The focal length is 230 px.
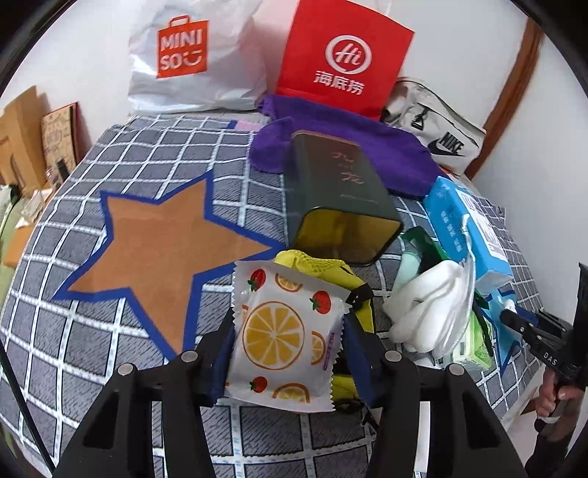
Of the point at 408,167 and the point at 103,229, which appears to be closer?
the point at 103,229

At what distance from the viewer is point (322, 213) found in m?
0.142

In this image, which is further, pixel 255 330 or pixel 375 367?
pixel 255 330

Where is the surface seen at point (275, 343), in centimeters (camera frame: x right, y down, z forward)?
(-0.7, 3.7, 9.1)

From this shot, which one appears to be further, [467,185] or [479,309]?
[467,185]

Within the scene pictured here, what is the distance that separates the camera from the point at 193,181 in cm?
20.8

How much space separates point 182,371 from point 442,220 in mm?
321

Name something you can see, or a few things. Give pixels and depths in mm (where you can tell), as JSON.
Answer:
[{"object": "orange star", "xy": [158, 246], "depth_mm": 158}, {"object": "yellow mesh pouch", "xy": [323, 272]}, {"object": "dark green tin", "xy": [342, 199], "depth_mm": 146}, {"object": "checked bedspread", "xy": [66, 353]}, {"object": "fruit-print sachet", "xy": [283, 336], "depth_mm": 92}]

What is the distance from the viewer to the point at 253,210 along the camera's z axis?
19.8cm

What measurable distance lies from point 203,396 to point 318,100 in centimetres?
47.1

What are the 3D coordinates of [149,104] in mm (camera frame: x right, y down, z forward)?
(-243, -261, 267)

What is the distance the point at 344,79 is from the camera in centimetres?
32.5

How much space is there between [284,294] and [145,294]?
107mm

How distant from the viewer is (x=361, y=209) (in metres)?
0.145

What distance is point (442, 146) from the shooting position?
0.409 meters

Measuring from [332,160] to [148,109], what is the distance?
0.346 m

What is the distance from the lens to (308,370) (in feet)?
0.297

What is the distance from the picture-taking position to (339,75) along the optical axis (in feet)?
1.045
